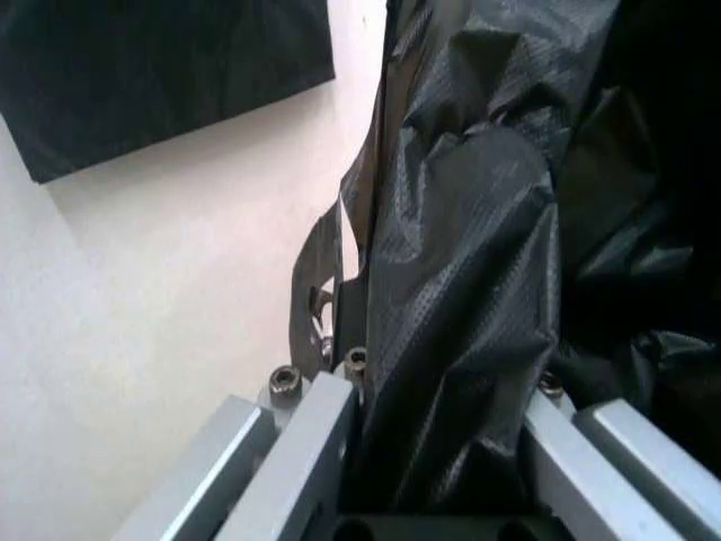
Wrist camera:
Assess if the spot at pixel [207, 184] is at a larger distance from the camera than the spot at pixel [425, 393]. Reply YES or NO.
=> YES
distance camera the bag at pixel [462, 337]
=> 3.0 inches
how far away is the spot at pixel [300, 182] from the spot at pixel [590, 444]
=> 16.9 inches
